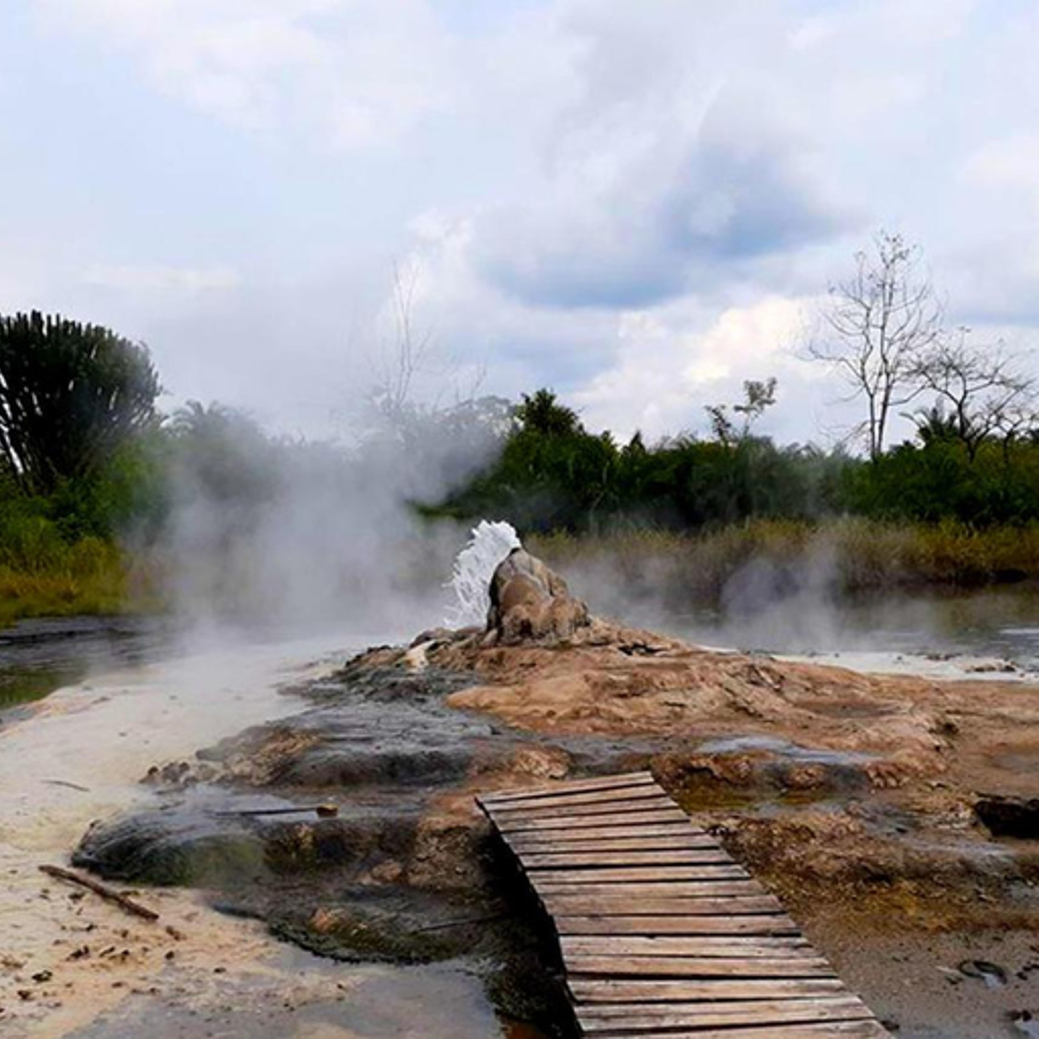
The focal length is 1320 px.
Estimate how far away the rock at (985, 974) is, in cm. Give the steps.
Edge pixels: (960, 963), (1007, 981)
Physical size ≈ 17.8 cm
Size in pixels = √((1007 − 960)² + (981 − 963)²) = 50 px
Distance from the camera = focal length × physical size ÷ size in pixels = 1320 × 17.8 ÷ 50 = 469.9 cm
